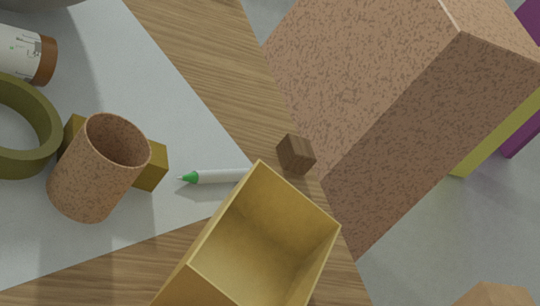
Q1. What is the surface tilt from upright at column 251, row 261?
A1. 90 degrees

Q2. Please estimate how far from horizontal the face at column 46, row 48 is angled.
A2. 21 degrees

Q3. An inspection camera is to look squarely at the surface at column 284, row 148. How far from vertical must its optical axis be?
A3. 90 degrees

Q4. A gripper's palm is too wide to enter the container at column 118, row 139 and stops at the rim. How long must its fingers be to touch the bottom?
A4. 2.6 inches

